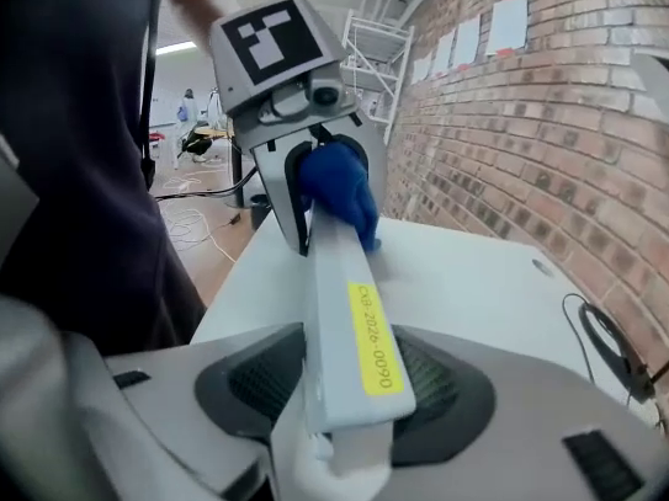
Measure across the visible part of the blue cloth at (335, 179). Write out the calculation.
Physical size ≈ 7.4 cm
Edges: (309, 155), (378, 217)
Size in pixels = √((378 − 309)² + (217 − 155)²) = 93 px
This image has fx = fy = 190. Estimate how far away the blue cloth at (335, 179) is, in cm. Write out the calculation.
Distance from the camera = focal length × physical size ÷ size in pixels = 190 × 7.4 ÷ 93 = 15.1 cm
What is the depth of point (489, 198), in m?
0.526
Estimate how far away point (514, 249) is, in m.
0.304
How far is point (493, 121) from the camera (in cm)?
50.1
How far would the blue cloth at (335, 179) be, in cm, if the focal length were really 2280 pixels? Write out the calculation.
Distance from the camera = focal length × physical size ÷ size in pixels = 2280 × 7.4 ÷ 93 = 181.4 cm
